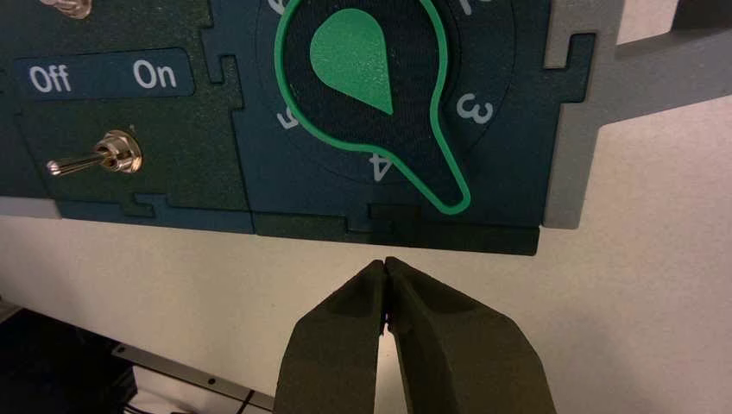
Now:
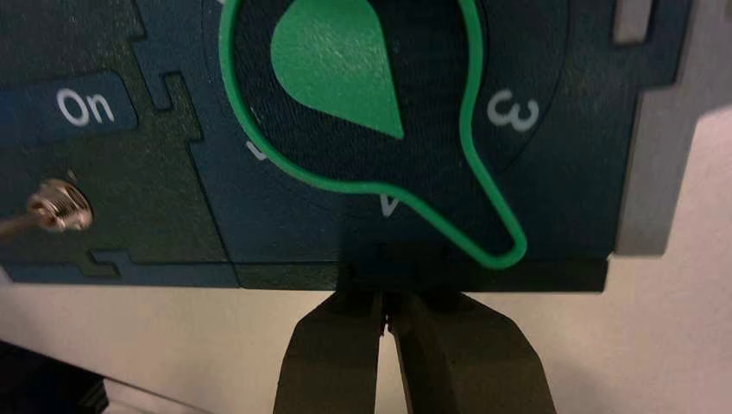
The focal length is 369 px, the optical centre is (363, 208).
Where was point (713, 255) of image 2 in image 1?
[713, 176]
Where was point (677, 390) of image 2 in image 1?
[689, 325]
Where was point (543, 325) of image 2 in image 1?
[550, 263]
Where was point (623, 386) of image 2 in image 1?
[634, 325]
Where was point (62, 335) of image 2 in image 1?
[95, 301]
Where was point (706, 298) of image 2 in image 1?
[710, 223]
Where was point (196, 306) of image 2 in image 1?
[218, 263]
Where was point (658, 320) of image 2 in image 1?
[663, 250]
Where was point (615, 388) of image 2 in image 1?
[627, 328]
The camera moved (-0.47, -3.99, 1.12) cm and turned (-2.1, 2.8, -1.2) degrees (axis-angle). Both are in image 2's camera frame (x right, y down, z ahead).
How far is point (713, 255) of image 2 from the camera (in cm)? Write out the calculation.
In image 1: (713, 176)
Lens distortion: small
With the camera's turn undone = (713, 176) rotated by (2.1, -2.8, 1.2) degrees = (682, 171)
Disparity in y = 171 - 255 = -84 px
Pixels from centre = 171 - 208 = -37 px
Depth = (focal length * move down - pixels from centre * move ahead) / disparity = (369 * (-3.99) - (-37) * 1.12) / (-84) = (-1472.31 - (-41.44)) / (-84) = -1430.87 / (-84) = 17.0 cm
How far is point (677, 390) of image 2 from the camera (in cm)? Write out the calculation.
In image 1: (689, 325)
Lens distortion: small
With the camera's turn undone = (689, 325) rotated by (2.1, -2.8, 1.2) degrees = (653, 312)
Disparity in y = 312 - 390 = -78 px
Pixels from centre = 312 - 208 = 104 px
Depth = (focal length * move down - pixels from centre * move ahead) / disparity = (369 * (-3.99) - 104 * 1.12) / (-78) = (-1472.31 - 116.48) / (-78) = -1588.79 / (-78) = 20.4 cm
